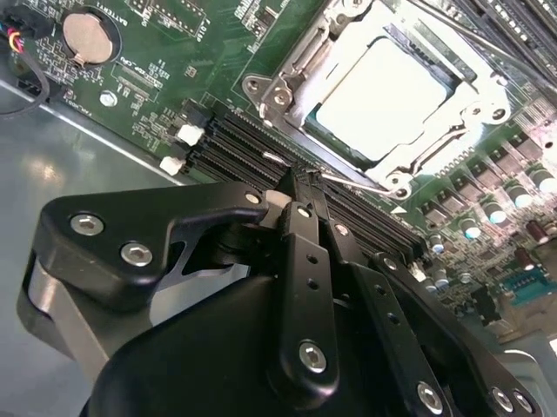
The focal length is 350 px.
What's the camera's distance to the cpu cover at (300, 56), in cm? About 13.8 cm.
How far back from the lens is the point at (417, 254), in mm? About 198 mm.
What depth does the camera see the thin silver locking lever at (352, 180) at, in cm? About 17.9 cm.
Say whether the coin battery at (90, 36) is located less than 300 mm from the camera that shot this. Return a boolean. True
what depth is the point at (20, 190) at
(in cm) About 14.7 cm.
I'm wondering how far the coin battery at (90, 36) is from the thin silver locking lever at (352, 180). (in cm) About 13.5 cm.
